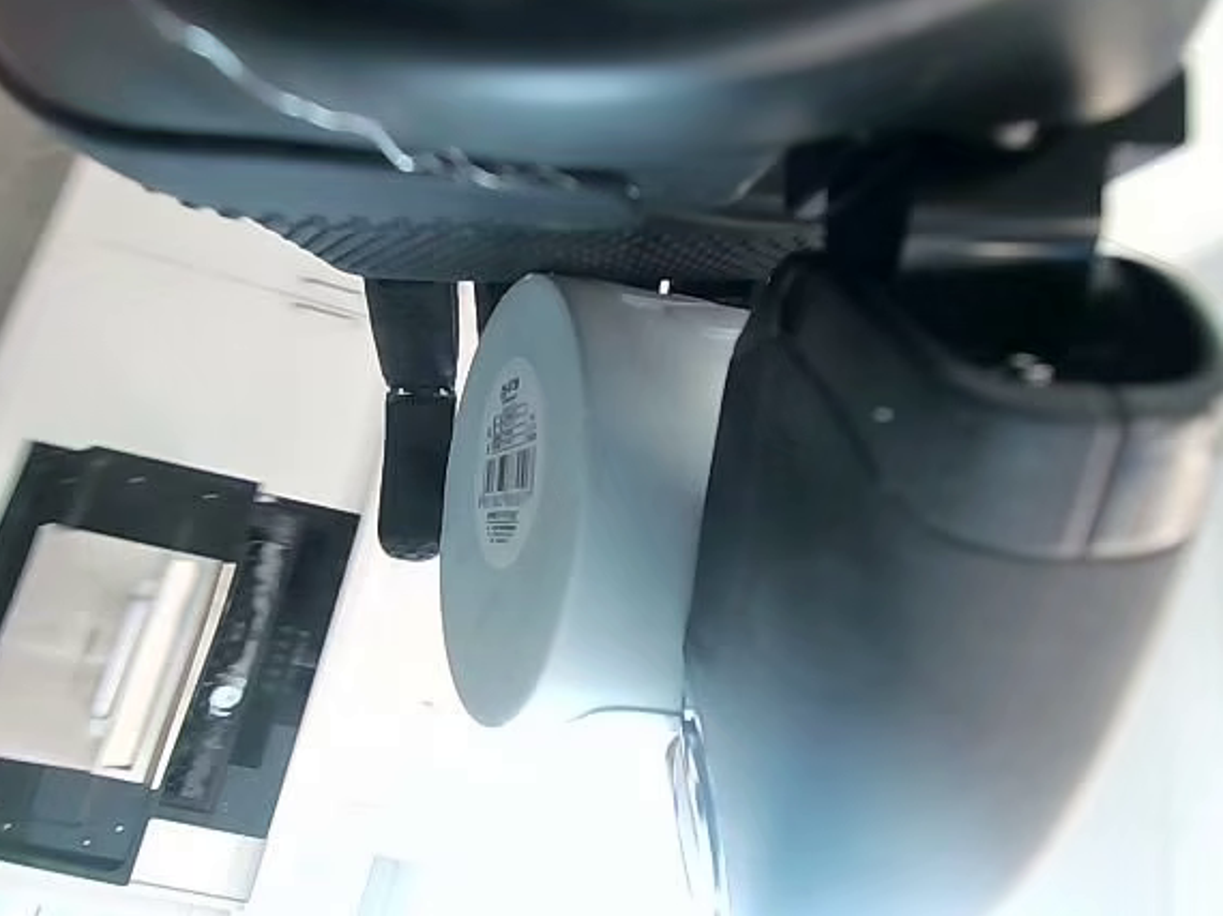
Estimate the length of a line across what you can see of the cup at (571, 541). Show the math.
True span: about 5.3 cm
Opposite edges: (542, 720), (614, 285)
Apparent span = sqrt((614 - 542)^2 + (720 - 285)^2) = 441 px
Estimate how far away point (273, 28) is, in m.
0.042
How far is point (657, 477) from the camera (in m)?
0.068
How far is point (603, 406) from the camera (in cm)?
7.0
